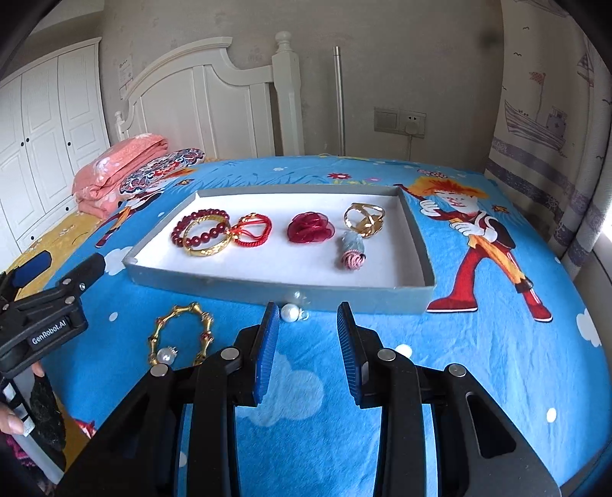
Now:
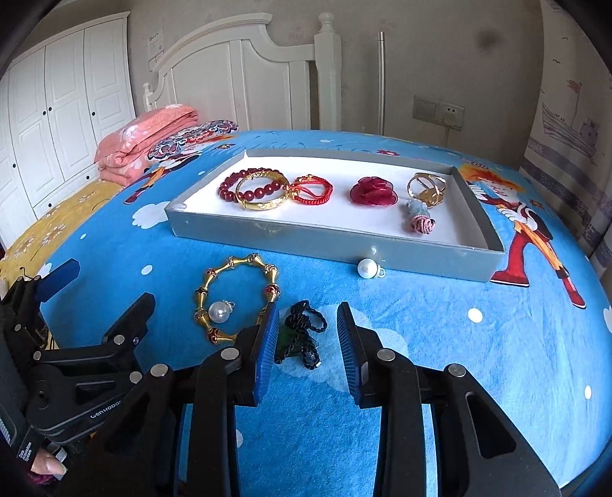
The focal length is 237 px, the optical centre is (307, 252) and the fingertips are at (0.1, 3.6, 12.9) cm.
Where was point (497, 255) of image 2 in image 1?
[426, 289]
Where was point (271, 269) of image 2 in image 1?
[206, 317]
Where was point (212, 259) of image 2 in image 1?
[162, 307]
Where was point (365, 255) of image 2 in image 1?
[288, 300]
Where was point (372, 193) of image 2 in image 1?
[305, 231]
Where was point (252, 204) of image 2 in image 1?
[197, 251]
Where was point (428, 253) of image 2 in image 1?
[354, 293]
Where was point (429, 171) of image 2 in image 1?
[371, 196]
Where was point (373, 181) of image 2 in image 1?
[307, 217]
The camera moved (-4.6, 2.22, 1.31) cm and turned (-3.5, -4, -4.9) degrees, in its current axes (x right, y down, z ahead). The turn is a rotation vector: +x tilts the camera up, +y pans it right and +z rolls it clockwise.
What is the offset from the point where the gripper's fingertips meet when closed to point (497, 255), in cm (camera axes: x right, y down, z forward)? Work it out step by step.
In image 1: (426, 289)
Lens distortion: too large to triangulate
Depth ≈ 12.7 cm
Right of the camera ≈ 13.4 cm
Down from the camera ≈ 0.2 cm
From the fingertips = (right, down, depth) - fingertips = (13.4, 0.2, 12.7) - (0.1, 3.6, 12.9) = (13.3, -3.4, -0.2) cm
Between the fingers? no
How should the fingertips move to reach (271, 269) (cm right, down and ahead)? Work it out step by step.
In image 1: (206, 317)
Lens distortion: too large to triangulate
Depth ≈ 16.2 cm
Right of the camera = (x - centre x) × depth / focal length = (271 - 307) × 16.2 / 237 = -2.5 cm
Down from the camera = (y - centre y) × depth / focal length = (269 - 252) × 16.2 / 237 = 1.2 cm
From the fingertips = (right, down, depth) - fingertips = (-2.5, 1.2, 16.2) - (0.1, 3.6, 12.9) = (-2.6, -2.4, 3.3) cm
Between the fingers? no
